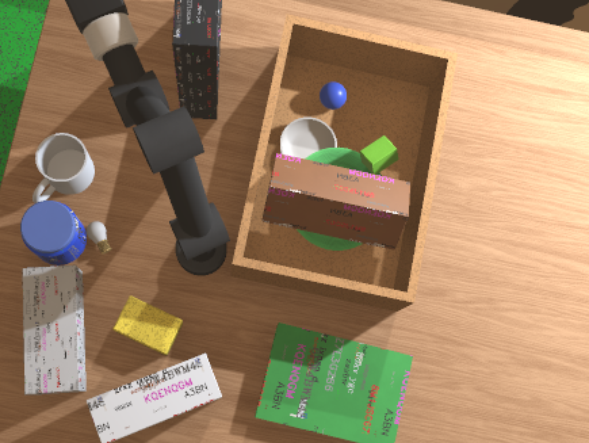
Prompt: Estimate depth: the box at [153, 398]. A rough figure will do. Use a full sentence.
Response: The range from the camera to the box at [153, 398] is 1.2 m.

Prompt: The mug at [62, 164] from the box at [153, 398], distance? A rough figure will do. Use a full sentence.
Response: The real-world distance between the mug at [62, 164] and the box at [153, 398] is approximately 0.4 m.

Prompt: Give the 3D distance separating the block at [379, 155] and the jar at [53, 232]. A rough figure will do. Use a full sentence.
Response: The distance separating the block at [379, 155] and the jar at [53, 232] is roughly 0.5 m.

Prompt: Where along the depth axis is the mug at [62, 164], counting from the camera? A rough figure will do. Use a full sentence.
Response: The mug at [62, 164] sits 1.3 m from the camera.

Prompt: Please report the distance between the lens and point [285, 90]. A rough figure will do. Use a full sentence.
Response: Point [285, 90] is at a depth of 1.4 m.

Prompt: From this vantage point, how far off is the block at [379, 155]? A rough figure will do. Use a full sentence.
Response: In this image, the depth of the block at [379, 155] is roughly 1.3 m.

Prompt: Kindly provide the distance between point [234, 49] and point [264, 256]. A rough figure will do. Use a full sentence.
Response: distance from point [234, 49] to point [264, 256] is roughly 0.3 m

